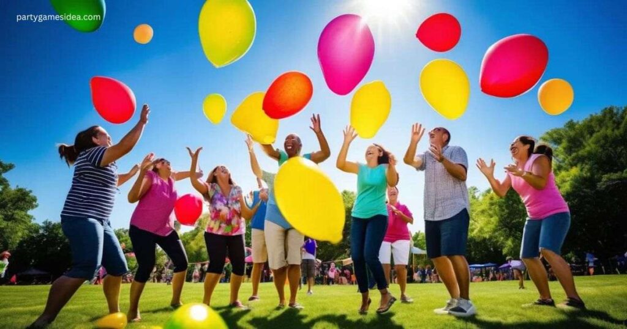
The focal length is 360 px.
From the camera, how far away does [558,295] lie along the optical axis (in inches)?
223

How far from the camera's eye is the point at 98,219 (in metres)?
3.28

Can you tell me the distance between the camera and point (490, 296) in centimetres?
539

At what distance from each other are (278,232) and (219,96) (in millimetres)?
2092

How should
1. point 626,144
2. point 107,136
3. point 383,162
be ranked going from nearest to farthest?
point 107,136
point 383,162
point 626,144

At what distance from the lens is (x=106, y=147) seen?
135 inches

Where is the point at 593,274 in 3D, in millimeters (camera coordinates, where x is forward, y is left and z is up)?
(25109, -19614, -7695)

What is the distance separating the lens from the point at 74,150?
3.55 m

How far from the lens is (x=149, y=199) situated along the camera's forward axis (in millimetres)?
4113

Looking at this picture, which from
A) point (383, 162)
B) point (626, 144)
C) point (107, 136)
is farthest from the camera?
point (626, 144)

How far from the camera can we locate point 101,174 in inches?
131

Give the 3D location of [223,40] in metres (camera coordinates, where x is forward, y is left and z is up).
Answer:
(3.99, 1.00, 1.39)

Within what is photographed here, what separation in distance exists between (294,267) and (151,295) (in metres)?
4.68

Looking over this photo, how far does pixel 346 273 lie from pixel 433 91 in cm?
2490

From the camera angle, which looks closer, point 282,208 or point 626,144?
point 282,208

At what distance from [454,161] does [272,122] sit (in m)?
2.13

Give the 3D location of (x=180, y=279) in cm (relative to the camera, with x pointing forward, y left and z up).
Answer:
(440, 163, -142)

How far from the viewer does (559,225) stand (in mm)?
3881

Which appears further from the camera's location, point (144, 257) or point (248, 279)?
point (248, 279)

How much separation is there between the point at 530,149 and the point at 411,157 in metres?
1.54

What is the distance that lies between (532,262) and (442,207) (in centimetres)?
126

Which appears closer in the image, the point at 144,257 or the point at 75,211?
the point at 75,211

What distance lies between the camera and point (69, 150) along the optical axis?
3.58 metres
